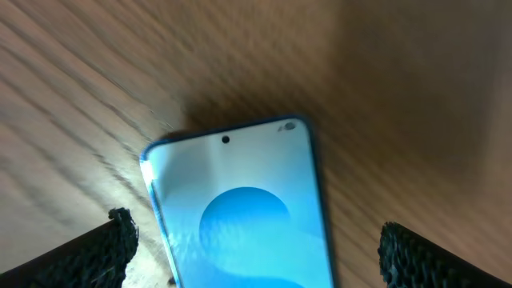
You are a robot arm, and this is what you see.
side shift to align with the phone at 232,177 (centimetres; positive means right): -1.1
jaw tips to the phone at 232,177 forward along the tool axis (centimetres): 2.9
gripper line to the phone at 232,177, vertical (wrist cam) (centimetres; count up as positive): 0.7
